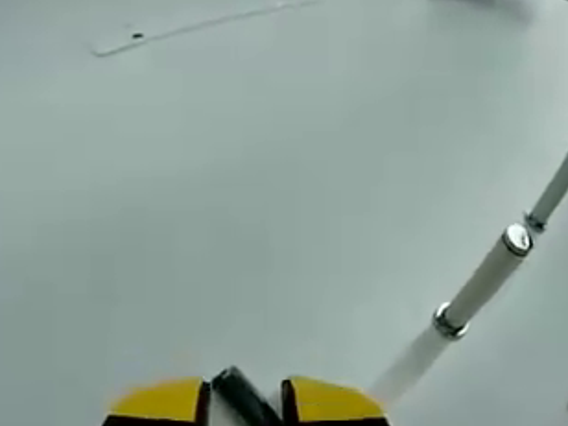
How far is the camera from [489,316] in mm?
161

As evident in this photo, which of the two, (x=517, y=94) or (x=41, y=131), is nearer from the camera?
(x=41, y=131)

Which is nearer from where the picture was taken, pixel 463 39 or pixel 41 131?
pixel 41 131

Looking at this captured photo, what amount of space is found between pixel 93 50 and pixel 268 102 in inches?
7.42

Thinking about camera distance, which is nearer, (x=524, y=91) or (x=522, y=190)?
(x=522, y=190)

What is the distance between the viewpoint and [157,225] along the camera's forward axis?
0.590 feet

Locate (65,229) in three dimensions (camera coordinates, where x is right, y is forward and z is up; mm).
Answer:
(-107, 171, -9)

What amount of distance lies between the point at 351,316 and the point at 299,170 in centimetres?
9.1

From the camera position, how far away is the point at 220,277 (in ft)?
0.538

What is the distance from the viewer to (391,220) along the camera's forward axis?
19.6cm

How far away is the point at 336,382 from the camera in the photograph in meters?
0.137

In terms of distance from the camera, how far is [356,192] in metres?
0.208

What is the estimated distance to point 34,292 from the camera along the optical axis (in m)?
0.146

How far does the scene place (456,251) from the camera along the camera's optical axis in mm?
186

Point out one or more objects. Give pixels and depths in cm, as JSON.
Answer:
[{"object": "pin", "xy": [246, 402], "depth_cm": 12.1}]

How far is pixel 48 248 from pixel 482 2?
0.808 m

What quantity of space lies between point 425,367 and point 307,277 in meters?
0.064

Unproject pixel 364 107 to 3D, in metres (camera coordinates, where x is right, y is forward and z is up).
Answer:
(0.058, 0.270, 0.075)
